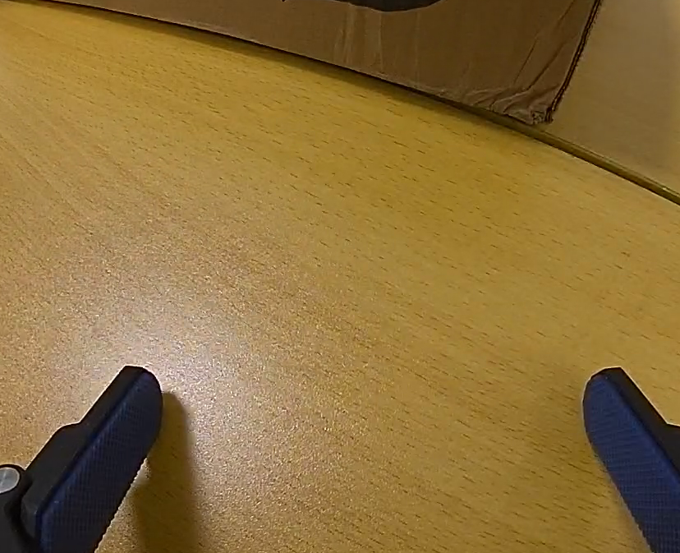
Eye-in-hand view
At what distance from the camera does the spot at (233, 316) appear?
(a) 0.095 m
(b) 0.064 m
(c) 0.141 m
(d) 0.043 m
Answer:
(c)
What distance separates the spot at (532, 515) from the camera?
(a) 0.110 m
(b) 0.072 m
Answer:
(a)
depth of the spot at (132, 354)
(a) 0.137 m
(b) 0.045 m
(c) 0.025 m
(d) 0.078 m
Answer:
(a)
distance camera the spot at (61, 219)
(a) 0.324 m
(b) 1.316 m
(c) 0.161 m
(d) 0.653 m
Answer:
(c)
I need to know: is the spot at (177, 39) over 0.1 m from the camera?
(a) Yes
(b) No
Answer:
(a)
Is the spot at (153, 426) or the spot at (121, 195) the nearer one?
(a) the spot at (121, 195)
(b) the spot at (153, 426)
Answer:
(b)
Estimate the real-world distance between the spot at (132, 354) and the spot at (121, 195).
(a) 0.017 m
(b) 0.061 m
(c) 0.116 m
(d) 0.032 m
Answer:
(b)
